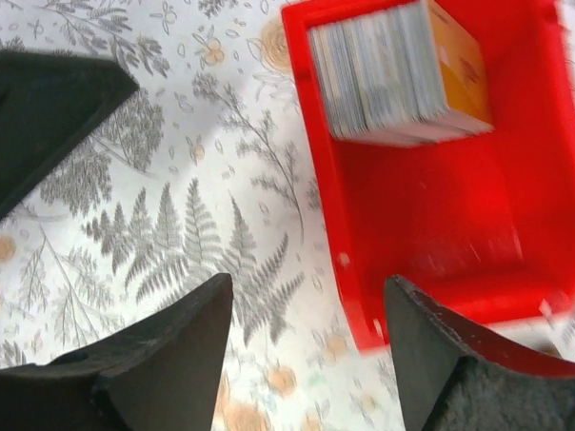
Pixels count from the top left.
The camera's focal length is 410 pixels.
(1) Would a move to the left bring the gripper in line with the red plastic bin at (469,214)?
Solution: Nope
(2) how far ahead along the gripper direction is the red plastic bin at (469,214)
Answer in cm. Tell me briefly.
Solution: The red plastic bin at (469,214): 9 centimeters.
